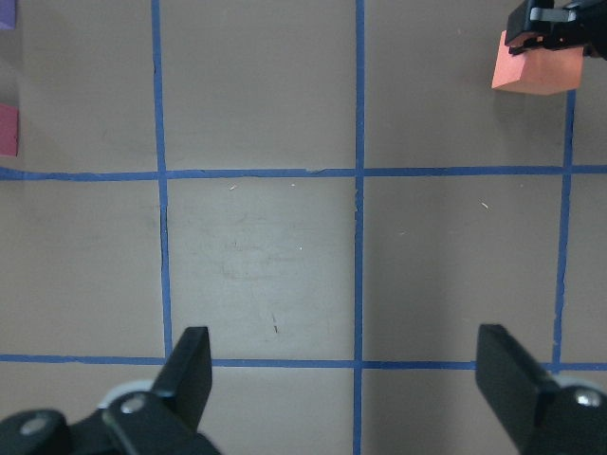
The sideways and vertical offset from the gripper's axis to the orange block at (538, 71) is 8.0 in to the right and 5.1 in up.
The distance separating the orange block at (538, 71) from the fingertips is 15.5 in.
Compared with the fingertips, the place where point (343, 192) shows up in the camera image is higher.
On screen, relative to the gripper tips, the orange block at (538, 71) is higher.
